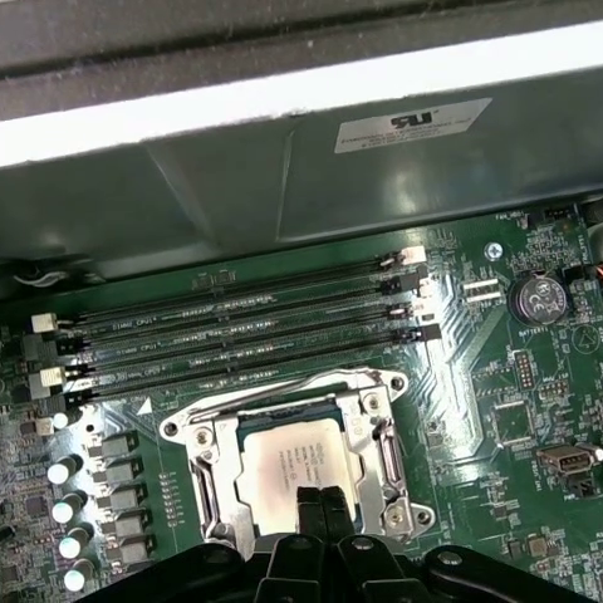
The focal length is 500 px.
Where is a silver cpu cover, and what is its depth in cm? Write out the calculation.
Position in the image: (254, 449)
Edges: (195, 490), (398, 450)
Span in pixels = √((398 - 195)² + (490 - 450)²) = 207 px
True span ≈ 8.2 cm
Distance = focal length × true span / span in pixels = 500 × 8.2 / 207 = 19.8 cm
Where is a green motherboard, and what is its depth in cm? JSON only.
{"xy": [483, 308], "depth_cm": 21.0}
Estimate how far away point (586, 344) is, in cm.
21.1
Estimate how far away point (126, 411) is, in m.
0.20
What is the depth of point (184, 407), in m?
0.20
